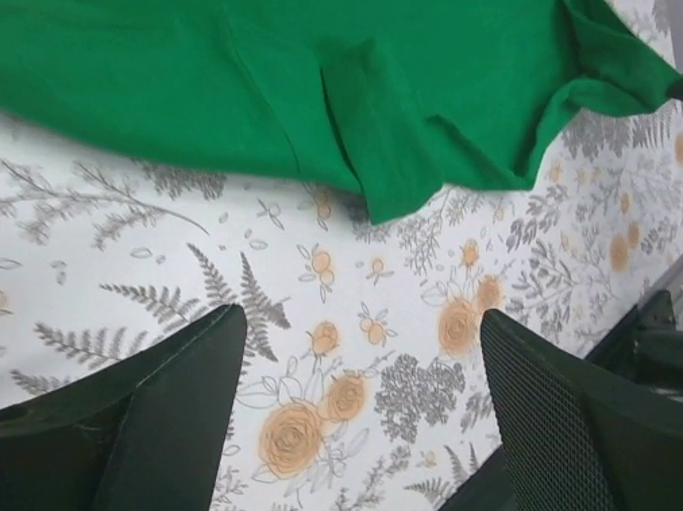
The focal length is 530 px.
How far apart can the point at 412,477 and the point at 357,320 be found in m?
0.118

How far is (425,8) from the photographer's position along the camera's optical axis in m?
0.352

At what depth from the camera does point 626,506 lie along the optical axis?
64 millimetres

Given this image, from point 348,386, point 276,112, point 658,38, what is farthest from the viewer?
point 658,38

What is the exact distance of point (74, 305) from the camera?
0.742 ft

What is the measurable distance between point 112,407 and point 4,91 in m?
0.165

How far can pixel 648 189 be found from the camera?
576mm

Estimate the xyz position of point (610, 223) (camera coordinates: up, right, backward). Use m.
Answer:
(0.033, 0.271, -0.520)

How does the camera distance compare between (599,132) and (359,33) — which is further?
(599,132)

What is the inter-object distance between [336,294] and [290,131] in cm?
10.0

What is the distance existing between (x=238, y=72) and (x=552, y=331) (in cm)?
34.3

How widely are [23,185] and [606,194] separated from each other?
49.3cm

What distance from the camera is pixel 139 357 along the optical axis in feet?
0.339

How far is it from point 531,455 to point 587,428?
0.095 ft

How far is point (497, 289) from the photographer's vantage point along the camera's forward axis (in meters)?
0.404

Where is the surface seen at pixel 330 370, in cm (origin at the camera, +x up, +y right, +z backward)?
(-6.6, -0.6, -30.7)

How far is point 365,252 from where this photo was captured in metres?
0.323

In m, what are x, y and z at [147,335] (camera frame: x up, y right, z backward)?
(-0.036, -0.088, -0.244)

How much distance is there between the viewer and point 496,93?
0.399 m

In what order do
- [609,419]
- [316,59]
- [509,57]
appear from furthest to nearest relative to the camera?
[509,57] > [316,59] > [609,419]

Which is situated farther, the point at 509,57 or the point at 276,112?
the point at 509,57

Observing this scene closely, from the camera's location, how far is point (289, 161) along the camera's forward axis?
10.11 inches

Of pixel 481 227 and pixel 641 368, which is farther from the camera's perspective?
pixel 641 368
